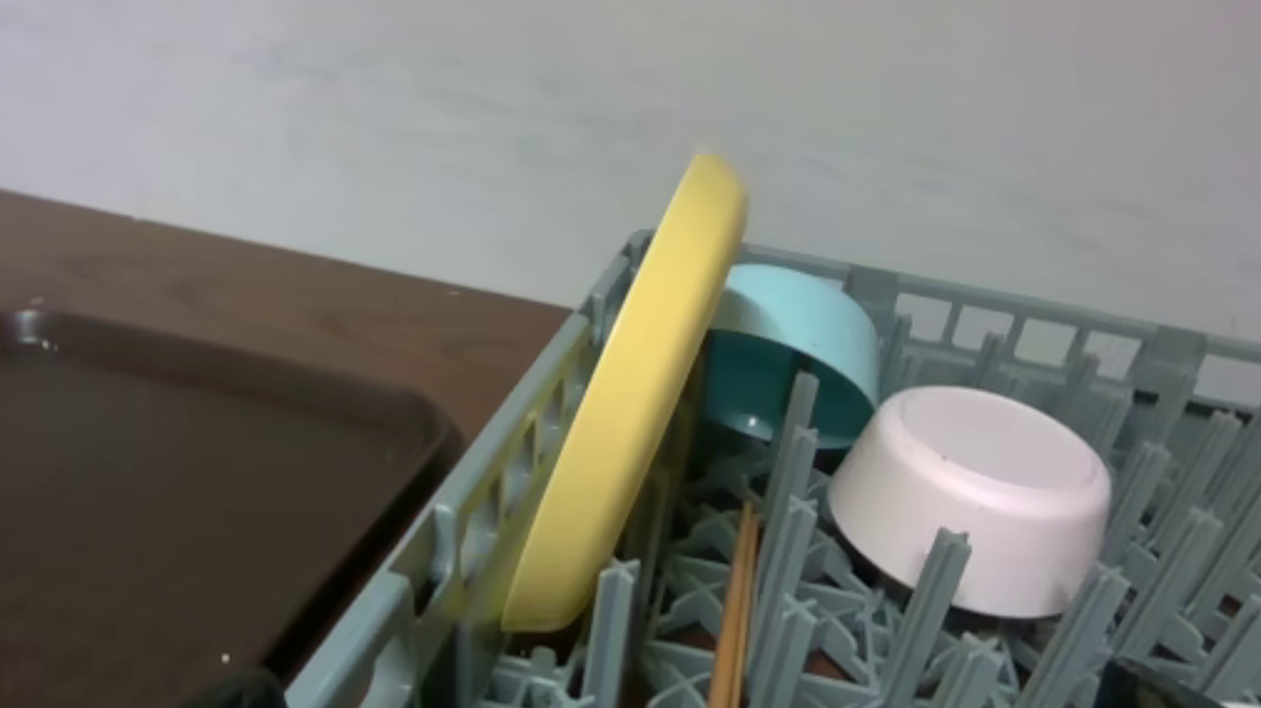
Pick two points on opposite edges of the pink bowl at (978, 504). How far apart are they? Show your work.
Physical span ≈ 10.3 cm
Edges: (850, 449), (1098, 548)
Apparent span = √((1098 − 850)² + (548 − 449)²) = 267 px
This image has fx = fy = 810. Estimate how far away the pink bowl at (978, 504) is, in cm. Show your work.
Depth = focal length × physical span / apparent span = 810 × 10.3 / 267 = 31.2 cm
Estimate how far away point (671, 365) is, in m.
0.230
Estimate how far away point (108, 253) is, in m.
0.598
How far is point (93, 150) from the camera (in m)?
0.651
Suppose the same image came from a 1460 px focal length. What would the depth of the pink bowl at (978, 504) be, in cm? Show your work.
Depth = focal length × physical span / apparent span = 1460 × 10.3 / 267 = 56.3 cm
